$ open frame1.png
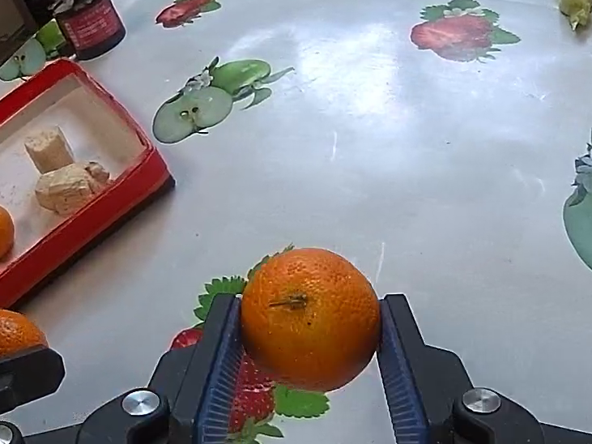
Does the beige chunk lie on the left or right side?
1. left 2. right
1
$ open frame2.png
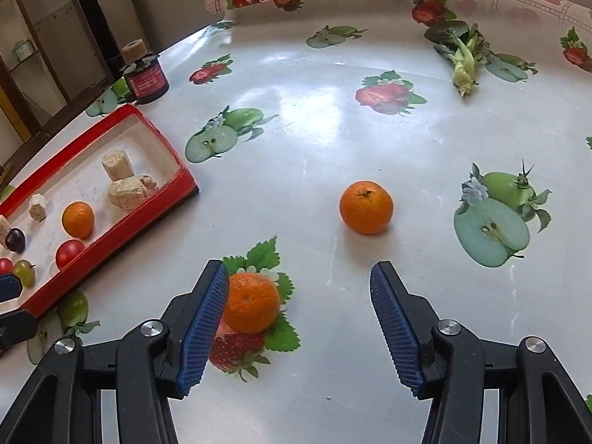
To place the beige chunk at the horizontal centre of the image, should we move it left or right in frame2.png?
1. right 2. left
1
